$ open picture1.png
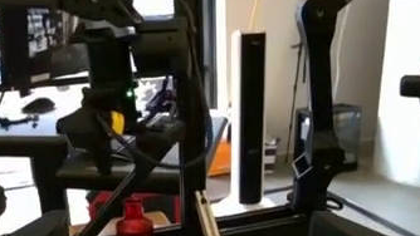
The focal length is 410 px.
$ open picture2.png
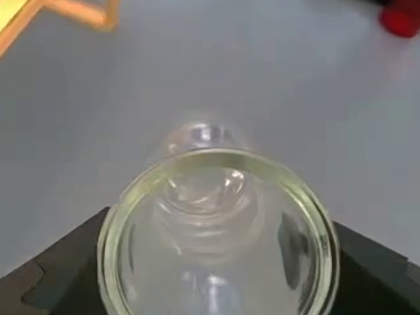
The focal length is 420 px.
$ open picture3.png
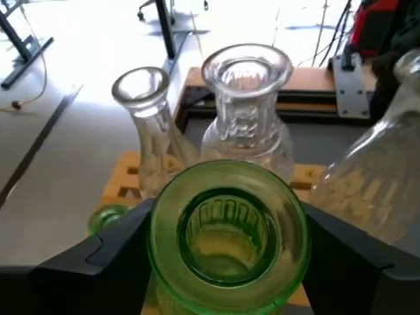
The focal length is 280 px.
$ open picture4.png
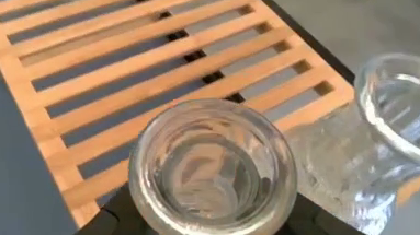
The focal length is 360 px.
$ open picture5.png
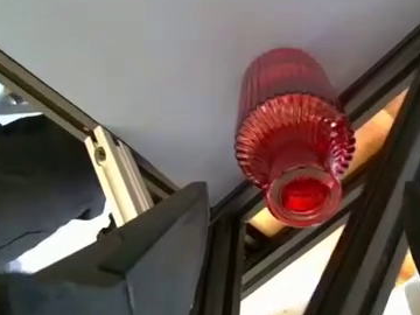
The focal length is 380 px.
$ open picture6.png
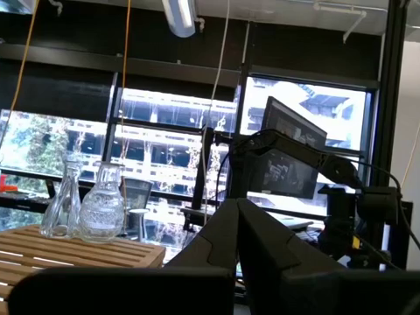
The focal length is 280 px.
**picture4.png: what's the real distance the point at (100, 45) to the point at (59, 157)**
around 0.11 meters

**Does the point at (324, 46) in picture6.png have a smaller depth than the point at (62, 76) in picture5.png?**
no

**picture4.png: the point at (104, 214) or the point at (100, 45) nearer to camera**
the point at (104, 214)

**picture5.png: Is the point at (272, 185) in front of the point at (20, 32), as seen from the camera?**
yes

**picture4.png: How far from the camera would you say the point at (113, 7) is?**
around 0.33 meters

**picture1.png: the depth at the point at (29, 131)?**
around 0.96 meters

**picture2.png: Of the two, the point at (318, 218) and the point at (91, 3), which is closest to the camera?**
the point at (318, 218)

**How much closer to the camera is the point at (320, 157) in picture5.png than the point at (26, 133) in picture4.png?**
0.25 meters

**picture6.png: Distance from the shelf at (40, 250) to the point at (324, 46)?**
around 3.67 meters

